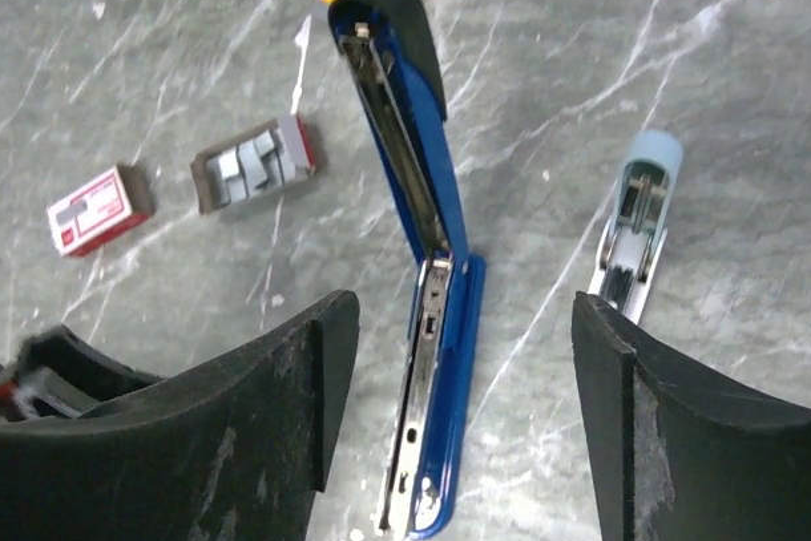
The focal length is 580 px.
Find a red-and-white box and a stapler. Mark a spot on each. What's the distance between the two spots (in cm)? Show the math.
Red-and-white box: at (105, 209), depth ≈ 37.4 cm
Stapler: at (375, 9), depth ≈ 18.3 cm
Offset in the image plane ≈ 22.1 cm
Depth offset = 37.4 - 18.3 = 19.1 cm
Straight-line distance = √(offset in the image plane² + depth offset²) = √(22.1² + 19.1²) = 29.2 cm
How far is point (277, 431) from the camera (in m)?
0.100
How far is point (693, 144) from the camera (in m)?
0.283
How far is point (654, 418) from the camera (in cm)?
8.4
